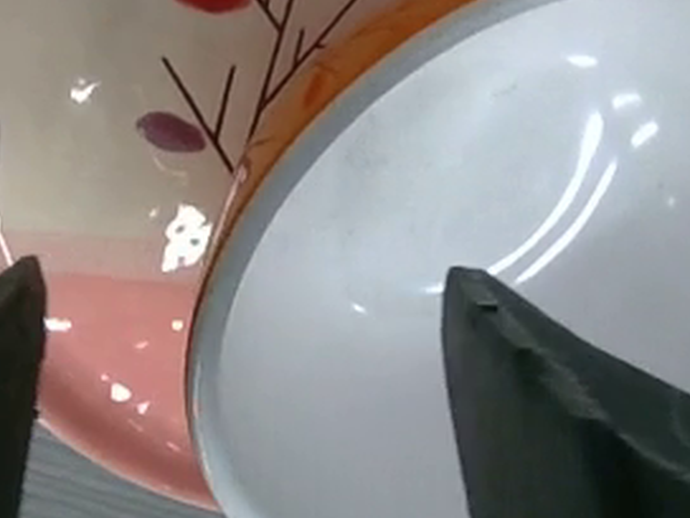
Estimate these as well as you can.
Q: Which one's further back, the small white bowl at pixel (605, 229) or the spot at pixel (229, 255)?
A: the small white bowl at pixel (605, 229)
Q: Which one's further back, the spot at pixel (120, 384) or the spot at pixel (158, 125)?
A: the spot at pixel (120, 384)
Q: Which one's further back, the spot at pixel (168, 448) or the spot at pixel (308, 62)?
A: the spot at pixel (168, 448)
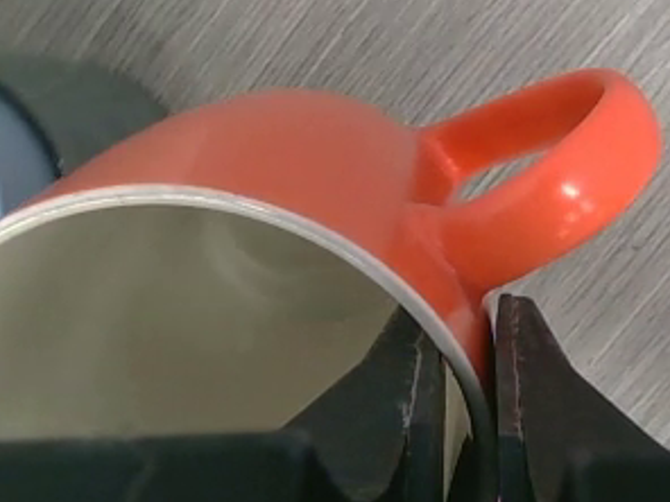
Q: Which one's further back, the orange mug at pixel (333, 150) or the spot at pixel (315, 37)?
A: the spot at pixel (315, 37)
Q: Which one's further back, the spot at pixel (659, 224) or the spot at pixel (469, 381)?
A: the spot at pixel (659, 224)
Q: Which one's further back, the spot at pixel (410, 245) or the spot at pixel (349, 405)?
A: the spot at pixel (410, 245)
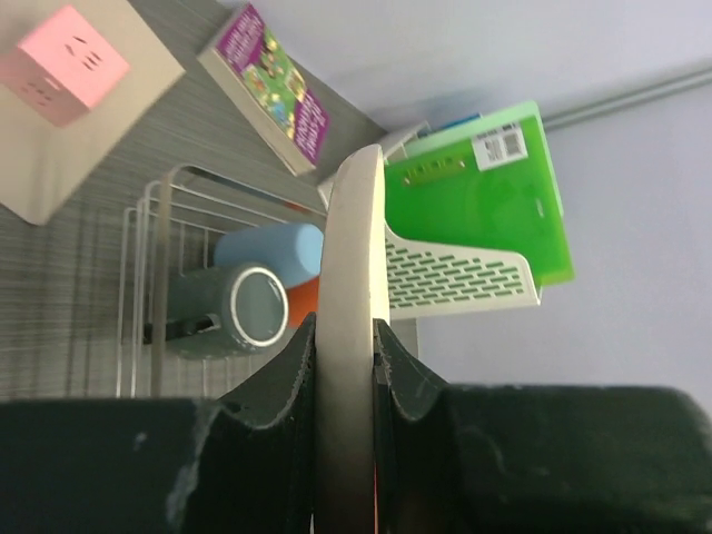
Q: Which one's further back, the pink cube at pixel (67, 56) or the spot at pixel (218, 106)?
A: the spot at pixel (218, 106)
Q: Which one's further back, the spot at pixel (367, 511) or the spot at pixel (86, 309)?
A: the spot at pixel (86, 309)
